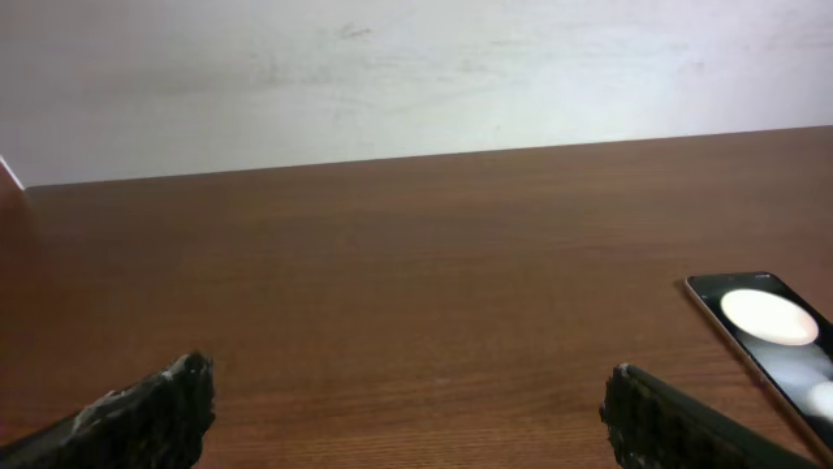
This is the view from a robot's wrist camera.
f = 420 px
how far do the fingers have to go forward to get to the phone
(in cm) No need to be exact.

16cm

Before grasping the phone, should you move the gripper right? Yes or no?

yes

